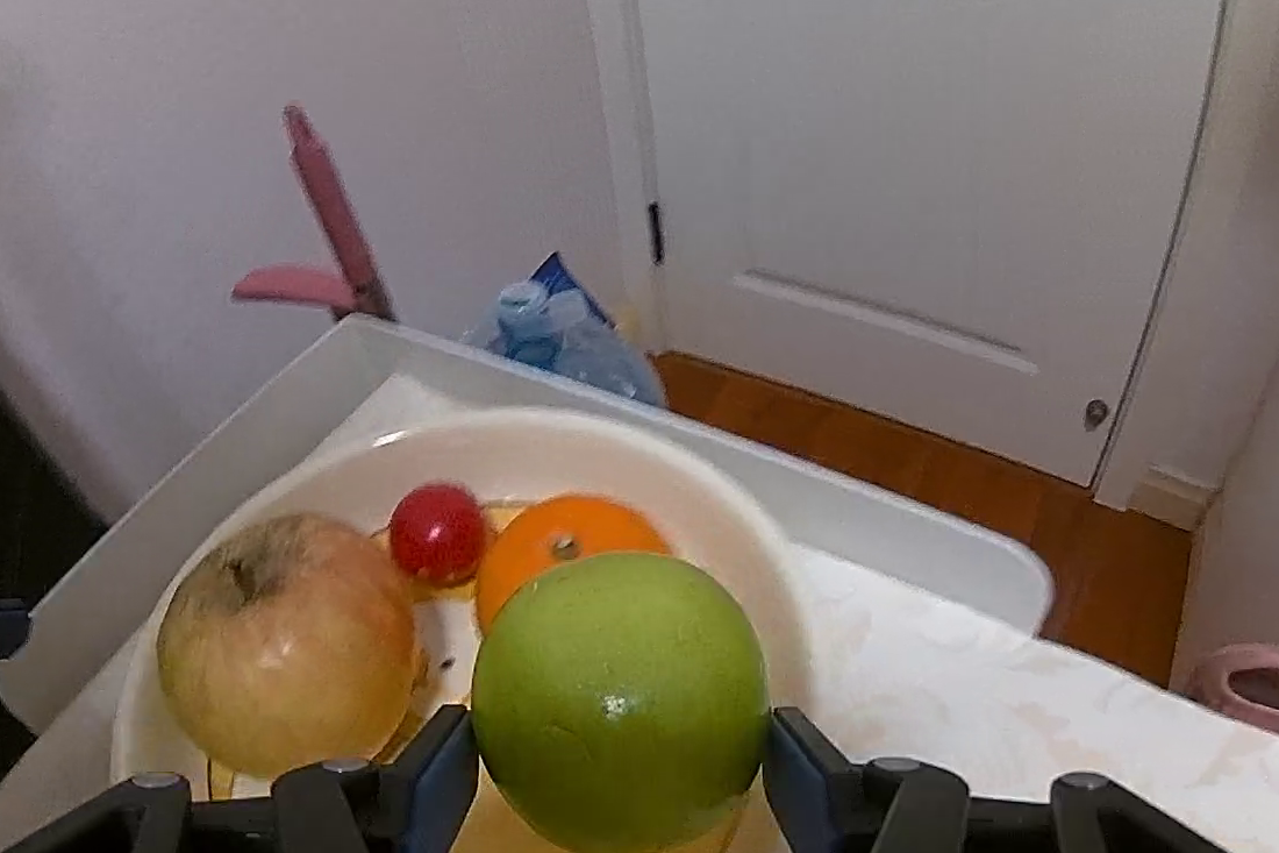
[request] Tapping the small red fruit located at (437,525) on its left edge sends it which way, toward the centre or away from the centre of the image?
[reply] Toward the centre
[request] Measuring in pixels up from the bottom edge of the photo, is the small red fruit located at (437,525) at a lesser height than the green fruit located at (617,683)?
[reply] No
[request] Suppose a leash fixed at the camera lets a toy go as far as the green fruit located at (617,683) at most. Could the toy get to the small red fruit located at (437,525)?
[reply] No
